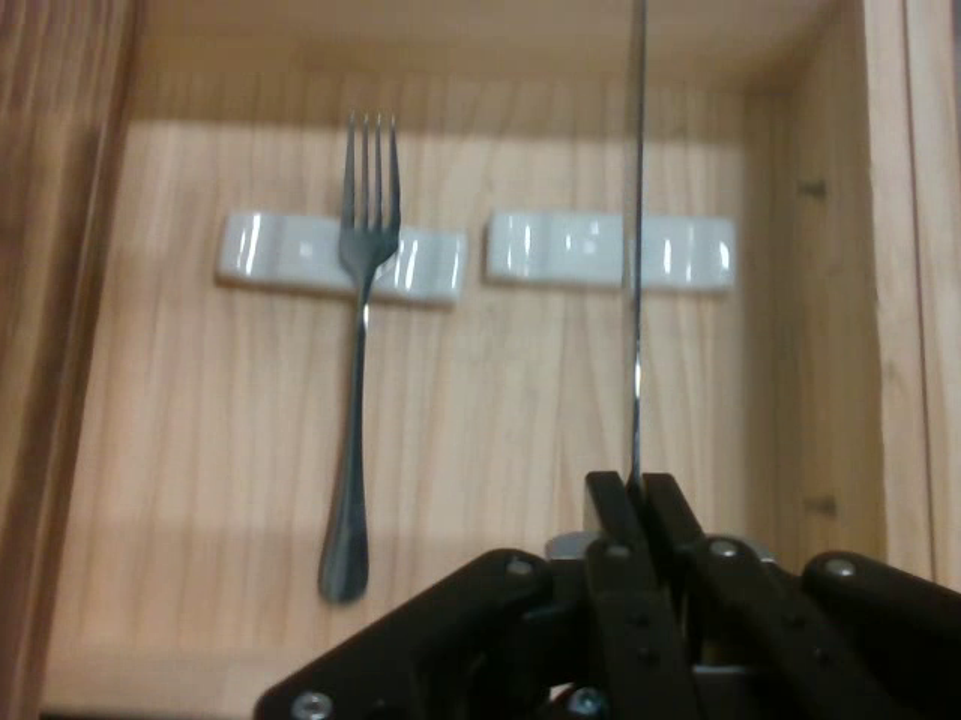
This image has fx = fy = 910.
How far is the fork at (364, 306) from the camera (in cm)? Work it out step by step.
Actual size ≈ 22.7 cm
Endpoints: (343, 602), (378, 118)
Size in the image = √((378 - 343)² + (602 - 118)²) = 485 px
Distance from the camera = focal length · actual size / size in the image = 910 · 22.7 / 485 = 42.6 cm
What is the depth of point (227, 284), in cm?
42.7
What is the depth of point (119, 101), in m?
0.406
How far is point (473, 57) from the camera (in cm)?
43.4
